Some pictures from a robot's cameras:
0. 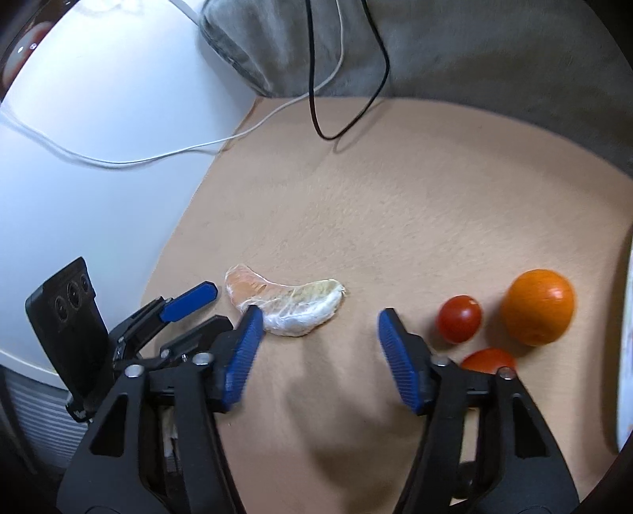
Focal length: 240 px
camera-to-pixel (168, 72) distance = 21 centimeters.
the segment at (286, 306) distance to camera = 15 centimeters.
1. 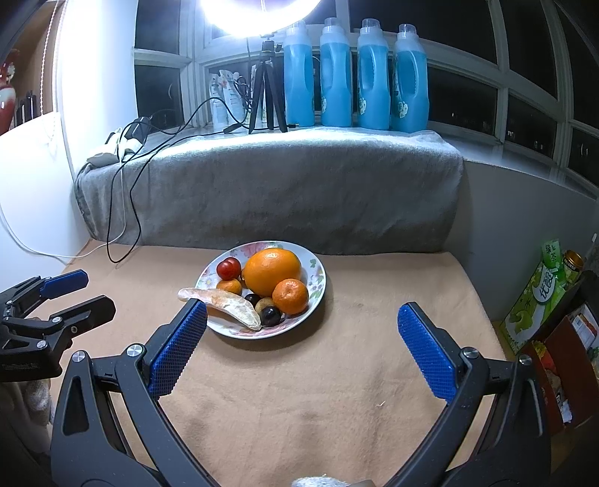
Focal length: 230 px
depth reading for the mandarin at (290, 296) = 25 centimeters.
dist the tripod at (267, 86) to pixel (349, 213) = 31 centimeters.
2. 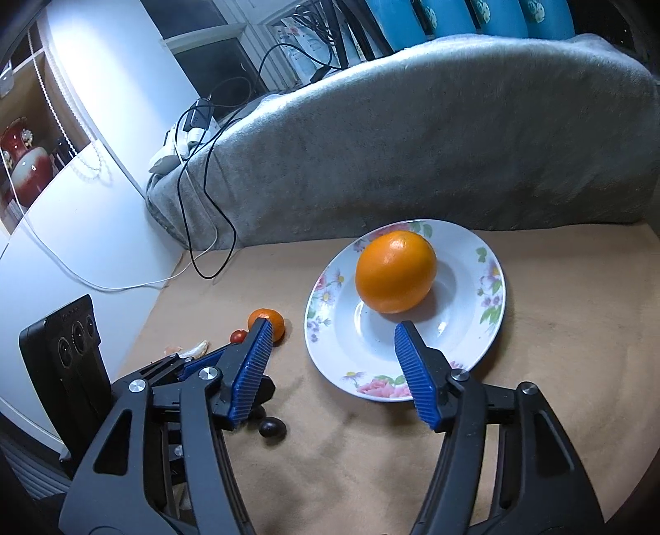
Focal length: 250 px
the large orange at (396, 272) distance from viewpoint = 18 centimeters.
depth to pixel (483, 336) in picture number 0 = 10 centimeters.
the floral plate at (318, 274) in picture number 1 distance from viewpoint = 30 centimeters.
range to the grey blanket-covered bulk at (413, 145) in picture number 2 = 20 centimeters.
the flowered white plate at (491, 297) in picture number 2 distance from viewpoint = 17 centimeters.
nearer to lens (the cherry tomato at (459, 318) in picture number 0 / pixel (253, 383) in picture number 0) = The cherry tomato at (459, 318) in picture number 0.
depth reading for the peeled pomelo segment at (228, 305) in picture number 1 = 25 centimeters.
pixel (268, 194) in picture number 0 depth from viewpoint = 23 centimeters.
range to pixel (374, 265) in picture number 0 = 15 centimeters.
